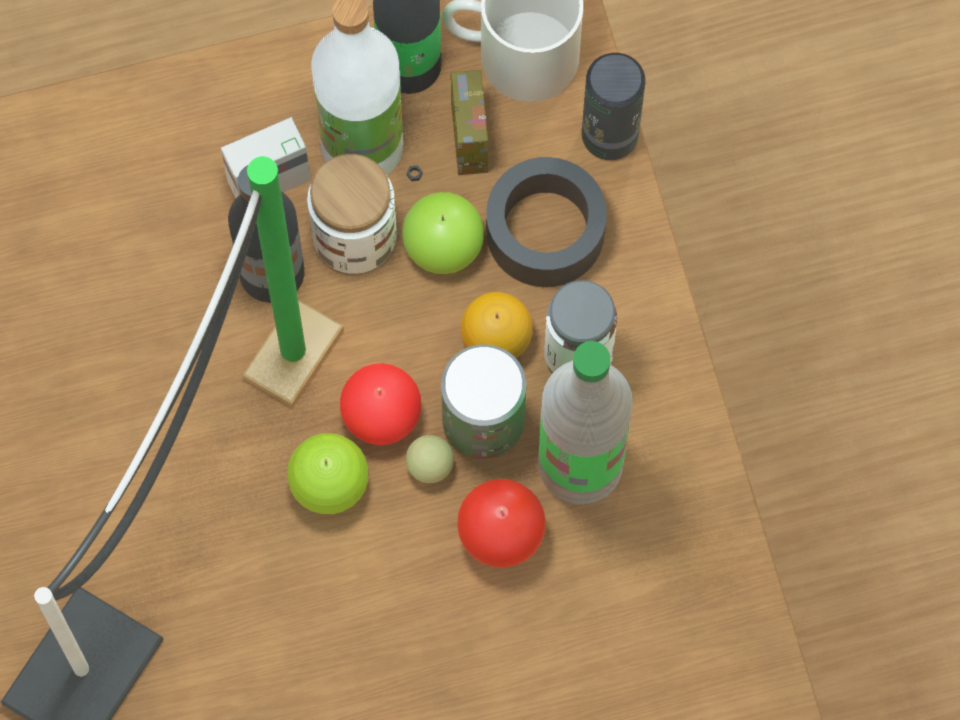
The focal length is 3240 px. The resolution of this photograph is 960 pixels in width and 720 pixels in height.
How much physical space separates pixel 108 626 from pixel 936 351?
1.366m

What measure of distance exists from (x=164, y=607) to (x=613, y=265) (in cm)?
51.3

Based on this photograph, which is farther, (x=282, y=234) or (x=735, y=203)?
(x=735, y=203)

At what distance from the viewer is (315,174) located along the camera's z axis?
285.9 cm

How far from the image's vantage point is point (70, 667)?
2.823 meters

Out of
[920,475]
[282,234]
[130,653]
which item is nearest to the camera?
[282,234]

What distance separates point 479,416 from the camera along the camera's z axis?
110.04 inches

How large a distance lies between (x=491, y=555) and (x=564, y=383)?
21.0 cm

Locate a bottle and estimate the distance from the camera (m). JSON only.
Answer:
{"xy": [584, 427], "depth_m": 2.692}

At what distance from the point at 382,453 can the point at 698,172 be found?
1133mm

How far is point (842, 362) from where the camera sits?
12.648ft

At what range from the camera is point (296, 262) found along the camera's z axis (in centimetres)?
288.6

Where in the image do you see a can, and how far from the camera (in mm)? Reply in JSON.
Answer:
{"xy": [483, 401], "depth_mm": 2799}

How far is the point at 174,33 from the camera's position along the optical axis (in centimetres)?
398.7

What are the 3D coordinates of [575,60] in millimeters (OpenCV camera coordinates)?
(88, -276, 2978)

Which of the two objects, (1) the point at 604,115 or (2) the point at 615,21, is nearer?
(1) the point at 604,115

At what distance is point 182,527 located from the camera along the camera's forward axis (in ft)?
9.442

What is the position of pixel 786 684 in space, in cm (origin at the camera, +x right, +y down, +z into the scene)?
(26.8, 28.4, 283.4)

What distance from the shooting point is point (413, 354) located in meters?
2.928
